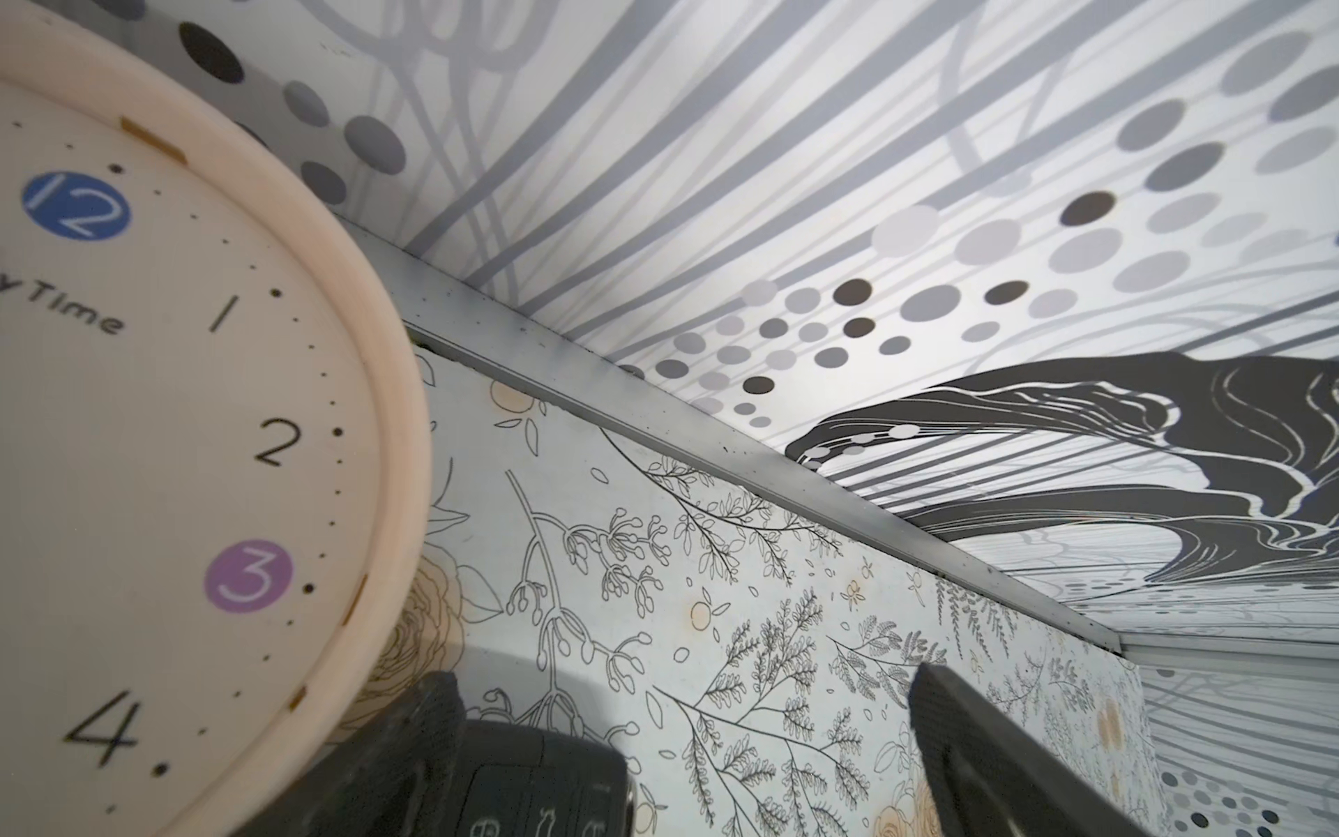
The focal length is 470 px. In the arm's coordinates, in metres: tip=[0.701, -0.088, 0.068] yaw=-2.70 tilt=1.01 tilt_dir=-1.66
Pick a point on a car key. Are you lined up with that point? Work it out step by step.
Car key: at (538, 786)
Spot straight below the gripper: (559, 664)
Offset right in the picture ≈ -0.012 m
Offset up in the picture ≈ -0.021 m
Picture right, in the arm's axes = (cos(yaw), sin(yaw)) = (cos(-2.70), sin(-2.70)) = (-0.904, -0.427)
Picture up, in the arm's axes = (-sin(yaw), cos(yaw)) = (0.427, -0.904)
Move = offset right × picture right + offset up × picture up = -0.012 × (-0.904, -0.427) + (-0.021) × (0.427, -0.904) = (0.002, 0.024) m
Target = tip + move = (0.701, -0.088) + (0.002, 0.024) = (0.703, -0.064) m
Length of the move = √(0.002² + 0.024²) = 0.024 m
Lined up (within 0.02 m)? 0.024 ≥ 0.02, so no
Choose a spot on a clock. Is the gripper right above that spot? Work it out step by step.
Clock: at (183, 434)
Spot straight below the gripper: (559, 664)
Offset right in the picture ≈ -0.084 m
Offset up in the picture ≈ 0.040 m
Picture right, in the arm's axes = (cos(yaw), sin(yaw)) = (cos(-2.70), sin(-2.70)) = (-0.904, -0.427)
Picture up, in the arm's axes = (-sin(yaw), cos(yaw)) = (0.427, -0.904)
Move = offset right × picture right + offset up × picture up = -0.084 × (-0.904, -0.427) + 0.040 × (0.427, -0.904) = (0.093, 0.000) m
Target = tip + move = (0.701, -0.088) + (0.093, 0.000) = (0.794, -0.088) m
Length of the move = √(0.093² + 0.000²) = 0.093 m
Lined up (within 0.02 m)? 0.093 ≥ 0.02, so no
